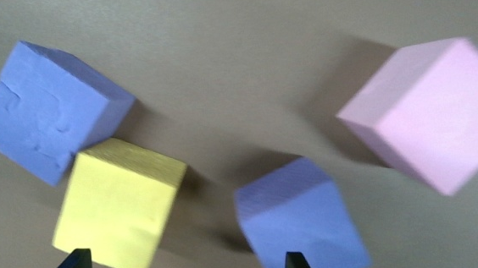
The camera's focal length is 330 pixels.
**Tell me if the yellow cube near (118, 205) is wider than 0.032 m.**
Yep

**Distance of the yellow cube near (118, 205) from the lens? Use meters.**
Depth: 0.191 m.

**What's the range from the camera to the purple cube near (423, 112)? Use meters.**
It's about 0.175 m away.

